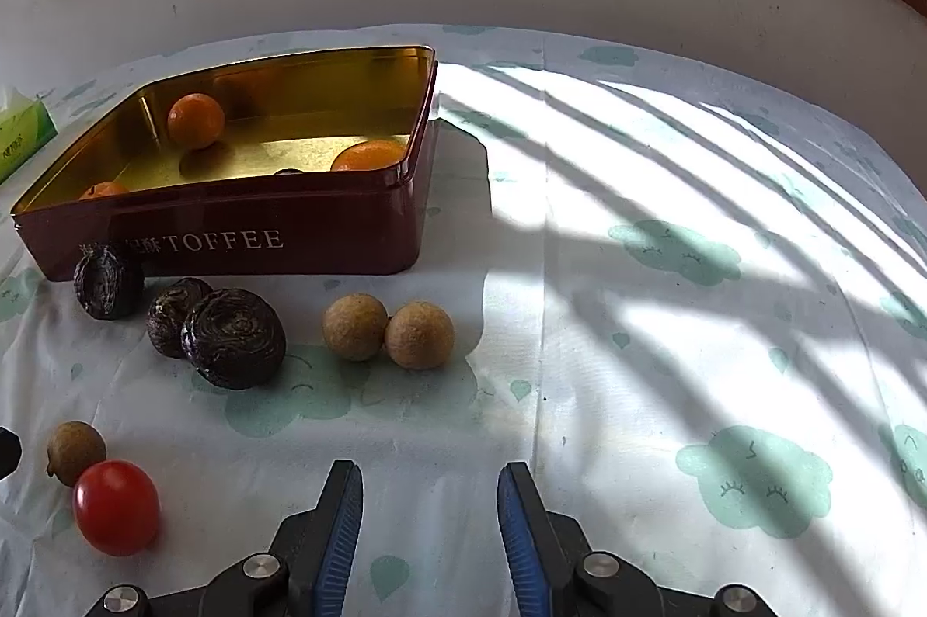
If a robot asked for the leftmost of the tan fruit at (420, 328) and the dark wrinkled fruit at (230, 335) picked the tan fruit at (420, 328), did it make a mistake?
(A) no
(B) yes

B

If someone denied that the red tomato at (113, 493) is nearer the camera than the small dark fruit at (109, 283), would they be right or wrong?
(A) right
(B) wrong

B

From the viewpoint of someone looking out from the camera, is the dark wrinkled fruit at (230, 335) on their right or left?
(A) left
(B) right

A

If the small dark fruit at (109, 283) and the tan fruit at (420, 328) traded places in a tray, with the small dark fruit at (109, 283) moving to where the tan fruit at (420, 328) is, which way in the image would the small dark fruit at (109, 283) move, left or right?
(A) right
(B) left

A

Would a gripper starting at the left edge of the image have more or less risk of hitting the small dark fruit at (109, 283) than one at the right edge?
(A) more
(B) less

A

